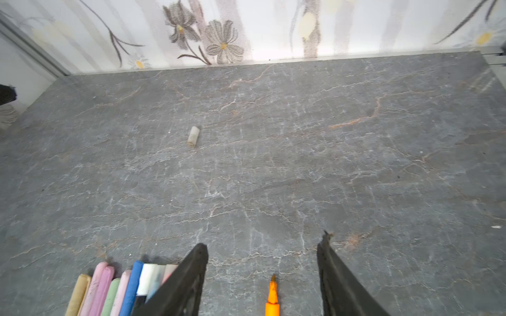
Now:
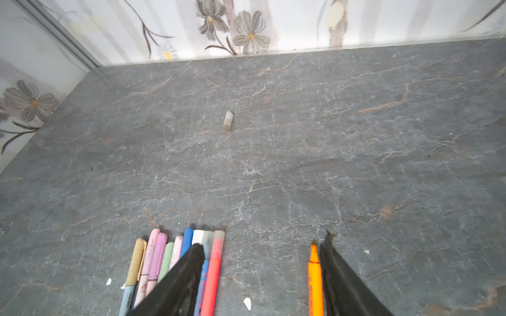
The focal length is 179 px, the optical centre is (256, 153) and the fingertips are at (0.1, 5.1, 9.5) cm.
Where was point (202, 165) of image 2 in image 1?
[161, 186]
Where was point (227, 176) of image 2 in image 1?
[187, 199]
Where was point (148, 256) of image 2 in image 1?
[89, 297]
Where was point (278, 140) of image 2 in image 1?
[245, 158]
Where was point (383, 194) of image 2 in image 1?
[350, 220]
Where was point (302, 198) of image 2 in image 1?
[265, 225]
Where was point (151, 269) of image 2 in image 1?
[91, 313]
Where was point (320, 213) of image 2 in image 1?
[282, 243]
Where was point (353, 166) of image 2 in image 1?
[320, 187]
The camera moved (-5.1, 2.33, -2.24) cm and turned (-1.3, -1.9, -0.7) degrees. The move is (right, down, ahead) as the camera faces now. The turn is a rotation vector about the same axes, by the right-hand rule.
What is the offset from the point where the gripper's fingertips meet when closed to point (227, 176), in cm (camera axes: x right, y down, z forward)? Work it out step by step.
In image 1: (187, 199)
Lens distortion: small
With the camera's turn undone = (187, 199) rotated by (1.3, 1.9, 0.7) degrees = (194, 193)
Disparity in x = 194 - 227 = -33 px
Pixels from centre = 194 - 256 = -62 px
Depth = (focal length * move right - pixels from centre * move ahead) / disparity = (179 * (-5.1) - (-62) * (-2.24)) / (-33) = (-912.9 - 138.88) / (-33) = -1051.78 / (-33) = 31.9 cm
Right of the camera ≈ -5.3 cm
Down from the camera ≈ 3.8 cm
From the fingertips = (right, down, depth) - fingertips = (-5.3, 3.8, 31.9) - (0.1, 5.1, 9.5) = (-5.4, -1.3, 22.4) cm
Is that point where the fingertips would close? no
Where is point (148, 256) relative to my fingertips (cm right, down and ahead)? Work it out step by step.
In image 1: (89, 297)
Lens distortion: small
With the camera's turn undone = (89, 297) rotated by (1.3, 1.9, 0.7) degrees = (101, 284)
Disparity in x = 101 - 148 = -47 px
Pixels from centre = 101 - 256 = -155 px
Depth = (focal length * move right - pixels from centre * move ahead) / disparity = (179 * (-5.1) - (-155) * (-2.24)) / (-47) = (-912.9 - 347.2) / (-47) = -1260.1 / (-47) = 26.8 cm
Right of the camera ≈ -16.4 cm
Down from the camera ≈ 14.5 cm
From the fingertips = (right, down, depth) - fingertips = (-16.4, 14.5, 26.8) - (0.1, 5.1, 9.5) = (-16.5, 9.4, 17.3) cm
Is that point where the fingertips would close? no
